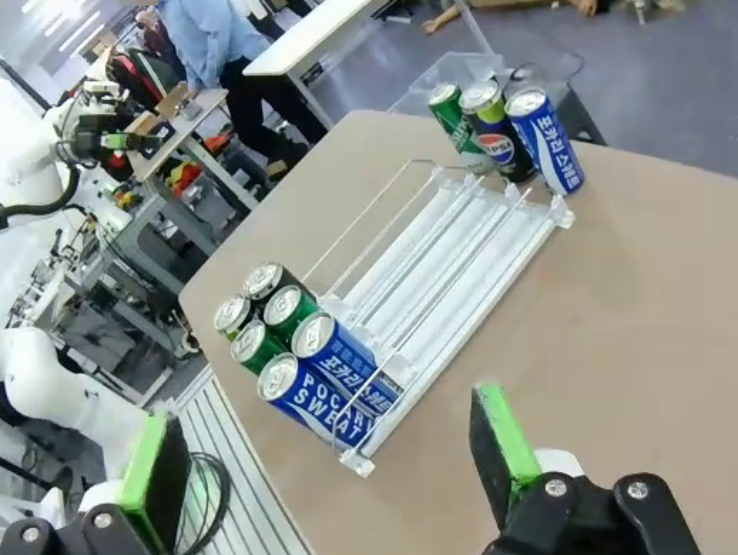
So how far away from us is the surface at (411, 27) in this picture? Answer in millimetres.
3798

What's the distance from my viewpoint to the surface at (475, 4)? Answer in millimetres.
3326

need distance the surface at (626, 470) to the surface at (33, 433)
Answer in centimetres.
344.9

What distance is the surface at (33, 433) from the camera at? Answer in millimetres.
2736

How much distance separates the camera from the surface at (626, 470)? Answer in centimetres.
38.0

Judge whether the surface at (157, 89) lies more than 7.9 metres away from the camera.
nope

